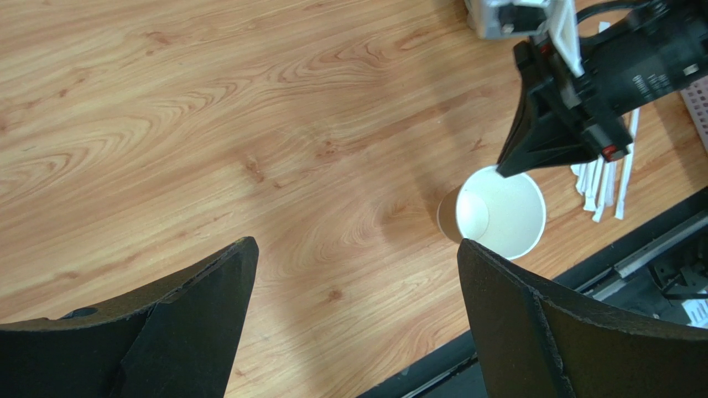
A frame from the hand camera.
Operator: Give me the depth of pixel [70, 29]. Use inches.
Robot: 15.1 in
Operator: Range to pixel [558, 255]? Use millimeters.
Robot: 479 mm
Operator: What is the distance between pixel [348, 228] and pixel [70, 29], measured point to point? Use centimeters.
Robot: 37.2 cm
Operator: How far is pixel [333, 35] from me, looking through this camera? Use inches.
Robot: 17.4 in
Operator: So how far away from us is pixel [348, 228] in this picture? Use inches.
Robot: 16.7 in
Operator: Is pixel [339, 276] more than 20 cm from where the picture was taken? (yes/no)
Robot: Yes
